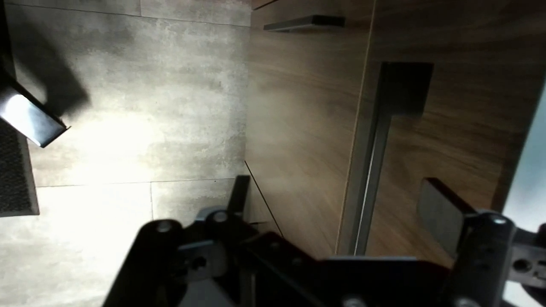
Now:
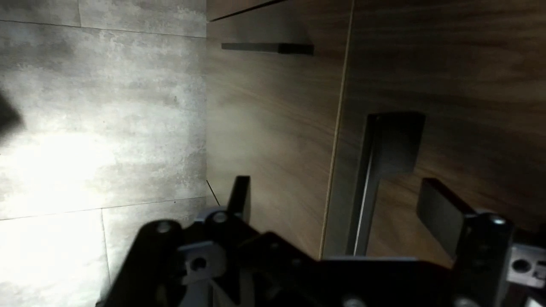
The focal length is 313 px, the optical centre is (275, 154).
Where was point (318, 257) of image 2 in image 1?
[340, 211]
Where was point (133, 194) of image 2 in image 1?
[178, 171]
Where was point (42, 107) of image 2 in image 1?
[105, 87]
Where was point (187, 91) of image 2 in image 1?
[230, 77]
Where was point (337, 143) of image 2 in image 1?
[360, 103]
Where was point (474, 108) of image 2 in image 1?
[471, 51]
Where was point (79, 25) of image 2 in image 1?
[139, 15]
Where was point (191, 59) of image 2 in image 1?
[236, 46]
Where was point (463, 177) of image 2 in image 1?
[461, 112]
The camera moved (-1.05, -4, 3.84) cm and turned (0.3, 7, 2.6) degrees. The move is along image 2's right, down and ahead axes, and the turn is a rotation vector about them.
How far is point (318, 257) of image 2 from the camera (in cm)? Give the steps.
Match in image 1: (340, 211)
Lens distortion: small
Without the rotation = (340, 211) rotated by (-0.3, -7, -2.6) degrees = (303, 210)
Shift in y = 210 - 257 = -47 px
Pixels from centre = 210 - 154 = 56 px
Depth = (focal length · move down - pixels from centre · move ahead) / shift = (313 · (-4) - 56 · 3.84) / (-47) = (-1252 - 215.04) / (-47) = -1467.04 / (-47) = 31.2 cm
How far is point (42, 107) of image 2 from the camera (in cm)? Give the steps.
Match in image 1: (105, 87)
Lens distortion: small
Without the rotation = (105, 87) rotated by (-0.3, -7, -2.6) degrees = (49, 93)
Shift in y = 93 - 107 = -14 px
Pixels from centre = 93 - 154 = -61 px
Depth = (focal length · move down - pixels from centre · move ahead) / shift = (313 · (-4) - (-61) · 3.84) / (-14) = (-1252 - (-234.24)) / (-14) = -1017.76 / (-14) = 72.7 cm
